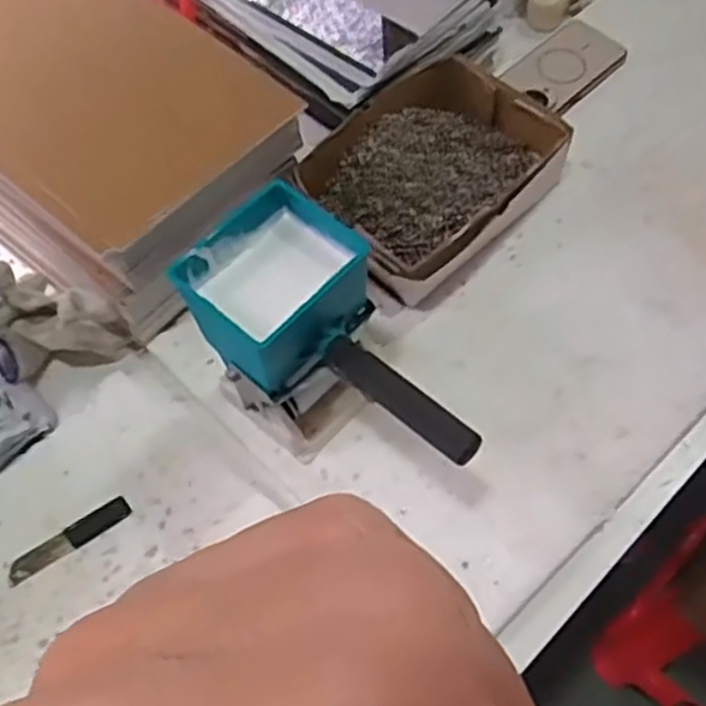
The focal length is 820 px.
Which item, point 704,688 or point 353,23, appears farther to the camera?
point 353,23

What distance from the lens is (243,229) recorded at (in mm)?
604

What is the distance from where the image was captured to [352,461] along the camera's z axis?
0.687 metres

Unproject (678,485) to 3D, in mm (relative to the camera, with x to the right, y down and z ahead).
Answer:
(280, 114, 680)

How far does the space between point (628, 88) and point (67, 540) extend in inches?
28.11

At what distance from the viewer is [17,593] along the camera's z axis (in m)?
0.656

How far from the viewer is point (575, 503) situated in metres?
0.657

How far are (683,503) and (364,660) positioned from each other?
1323 mm

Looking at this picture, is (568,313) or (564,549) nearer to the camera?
(564,549)

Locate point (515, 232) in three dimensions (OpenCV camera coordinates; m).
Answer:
(0.160, -0.117, 0.810)

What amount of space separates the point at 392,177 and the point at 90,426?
0.348m

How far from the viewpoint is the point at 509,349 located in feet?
2.444

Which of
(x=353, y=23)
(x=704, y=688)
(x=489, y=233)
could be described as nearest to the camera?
(x=489, y=233)

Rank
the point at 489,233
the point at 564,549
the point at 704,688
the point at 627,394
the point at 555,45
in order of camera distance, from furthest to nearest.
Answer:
the point at 704,688 > the point at 555,45 > the point at 489,233 > the point at 627,394 > the point at 564,549

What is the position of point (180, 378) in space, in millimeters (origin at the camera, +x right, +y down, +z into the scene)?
(-154, 25, 759)

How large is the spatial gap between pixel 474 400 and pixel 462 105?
31.9cm

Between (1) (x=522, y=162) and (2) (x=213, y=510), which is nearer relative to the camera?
(2) (x=213, y=510)

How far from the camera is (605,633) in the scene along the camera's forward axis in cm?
132.3

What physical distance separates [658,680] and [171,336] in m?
0.985

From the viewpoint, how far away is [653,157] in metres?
0.837

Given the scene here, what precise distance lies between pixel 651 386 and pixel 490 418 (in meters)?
0.147

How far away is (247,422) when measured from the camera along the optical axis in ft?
2.371

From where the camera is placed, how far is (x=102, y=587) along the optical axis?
2.128 ft
